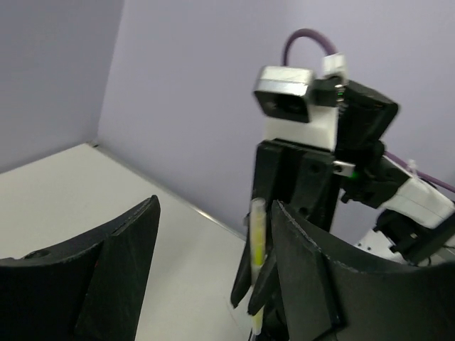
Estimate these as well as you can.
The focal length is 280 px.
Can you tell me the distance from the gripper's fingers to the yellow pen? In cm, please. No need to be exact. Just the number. 5
